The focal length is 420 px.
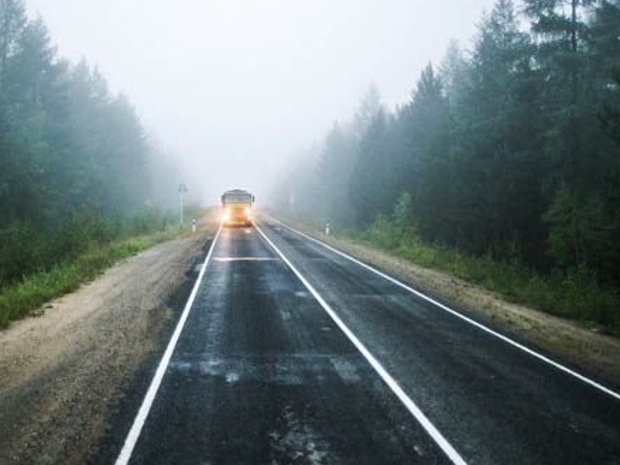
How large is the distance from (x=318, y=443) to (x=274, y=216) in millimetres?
51418

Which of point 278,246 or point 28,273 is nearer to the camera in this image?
point 28,273

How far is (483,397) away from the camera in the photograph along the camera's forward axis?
6697 millimetres

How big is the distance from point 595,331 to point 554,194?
28.6 ft

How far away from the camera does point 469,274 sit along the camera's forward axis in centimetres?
1747

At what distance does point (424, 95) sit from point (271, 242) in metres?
20.0

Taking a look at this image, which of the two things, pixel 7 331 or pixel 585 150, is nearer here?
pixel 7 331

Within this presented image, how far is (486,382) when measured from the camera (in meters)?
7.28

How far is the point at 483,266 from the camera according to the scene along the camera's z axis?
710 inches

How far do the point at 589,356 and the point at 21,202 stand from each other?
22832 millimetres

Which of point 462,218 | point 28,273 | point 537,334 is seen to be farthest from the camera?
point 462,218

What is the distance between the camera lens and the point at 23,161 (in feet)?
63.4

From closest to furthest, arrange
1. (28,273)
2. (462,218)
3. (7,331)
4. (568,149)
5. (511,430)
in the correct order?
(511,430) → (7,331) → (28,273) → (568,149) → (462,218)

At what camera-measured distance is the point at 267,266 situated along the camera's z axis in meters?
16.8

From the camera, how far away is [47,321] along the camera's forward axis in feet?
28.4

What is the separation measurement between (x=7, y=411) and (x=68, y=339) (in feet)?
8.96

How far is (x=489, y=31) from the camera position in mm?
30498

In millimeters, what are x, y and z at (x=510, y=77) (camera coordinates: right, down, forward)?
(8765, -7112, 20423)

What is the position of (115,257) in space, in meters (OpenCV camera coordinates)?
(-8.55, 1.11, 17.35)

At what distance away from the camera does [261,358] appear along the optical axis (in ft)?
24.7

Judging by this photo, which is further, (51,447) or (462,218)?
(462,218)

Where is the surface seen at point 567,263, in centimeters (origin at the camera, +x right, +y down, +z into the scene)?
(875, 96, 1692)

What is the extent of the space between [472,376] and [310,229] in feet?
99.9
